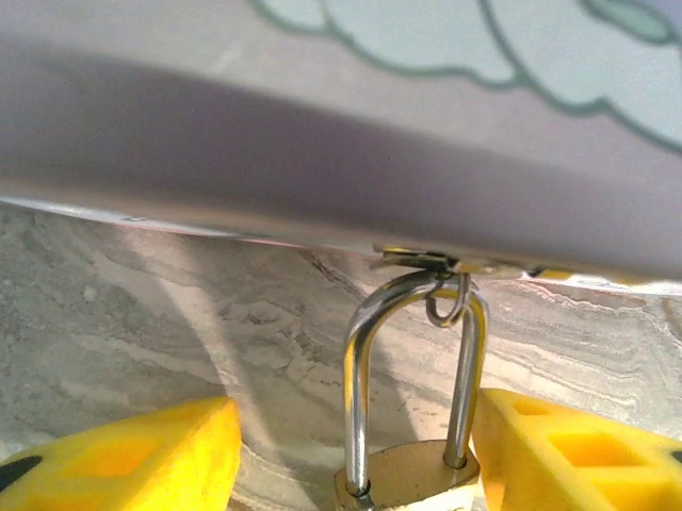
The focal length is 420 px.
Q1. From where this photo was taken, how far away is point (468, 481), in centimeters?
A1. 8.5 centimeters

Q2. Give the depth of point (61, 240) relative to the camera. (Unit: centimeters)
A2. 8.5 centimeters

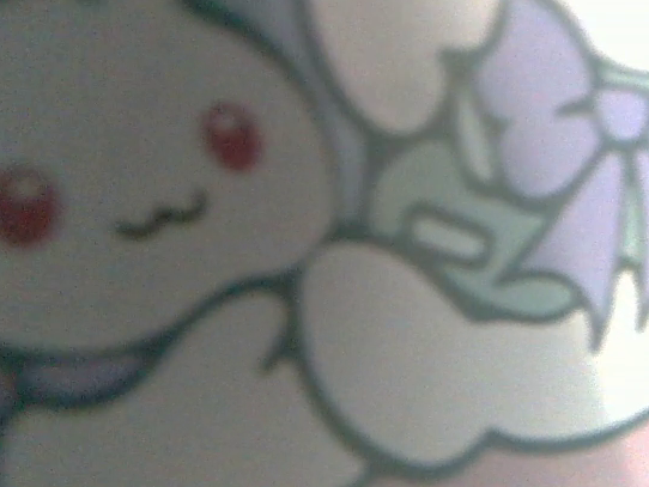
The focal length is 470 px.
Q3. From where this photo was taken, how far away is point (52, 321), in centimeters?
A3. 2.2 centimeters

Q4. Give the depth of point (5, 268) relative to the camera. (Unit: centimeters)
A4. 2.1 centimeters

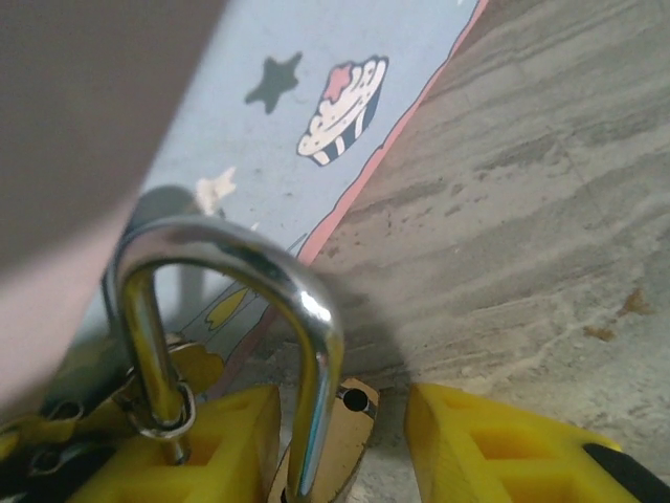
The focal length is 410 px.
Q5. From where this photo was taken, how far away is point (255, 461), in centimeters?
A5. 7.1 centimeters

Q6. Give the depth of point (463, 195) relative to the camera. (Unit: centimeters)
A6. 7.9 centimeters

